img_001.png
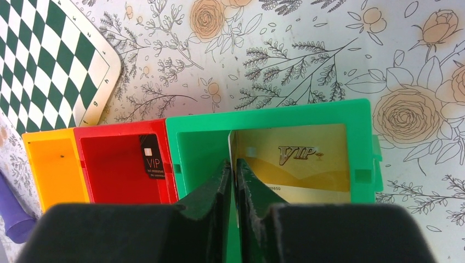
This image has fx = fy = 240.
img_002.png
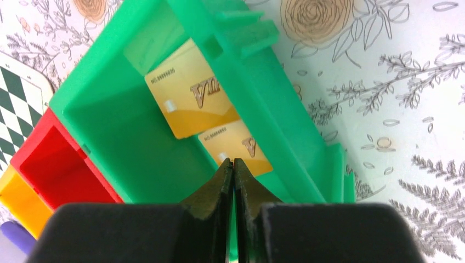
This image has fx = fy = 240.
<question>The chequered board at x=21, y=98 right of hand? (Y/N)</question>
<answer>N.</answer>
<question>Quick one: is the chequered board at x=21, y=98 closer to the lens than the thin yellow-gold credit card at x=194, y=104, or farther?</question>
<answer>farther</answer>
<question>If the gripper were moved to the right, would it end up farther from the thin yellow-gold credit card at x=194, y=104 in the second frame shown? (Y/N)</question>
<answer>Y.</answer>
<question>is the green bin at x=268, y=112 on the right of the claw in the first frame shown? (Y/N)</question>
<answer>Y.</answer>
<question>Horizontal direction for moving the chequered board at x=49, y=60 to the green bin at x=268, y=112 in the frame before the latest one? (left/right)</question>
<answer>right</answer>
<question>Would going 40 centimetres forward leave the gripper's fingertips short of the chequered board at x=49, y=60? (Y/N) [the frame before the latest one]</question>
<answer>N.</answer>
